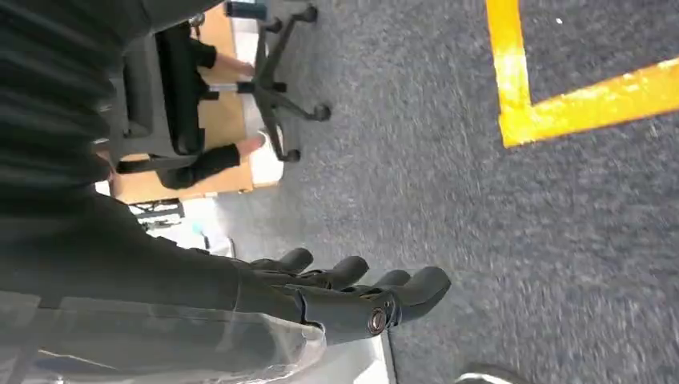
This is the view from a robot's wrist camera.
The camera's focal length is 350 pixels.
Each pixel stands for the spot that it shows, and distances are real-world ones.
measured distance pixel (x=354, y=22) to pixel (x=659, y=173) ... 74.7 centimetres
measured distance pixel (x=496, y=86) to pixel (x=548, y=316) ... 39.7 centimetres
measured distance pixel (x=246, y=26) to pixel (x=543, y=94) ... 145.9 centimetres
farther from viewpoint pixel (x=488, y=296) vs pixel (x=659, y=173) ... pixel (x=488, y=296)
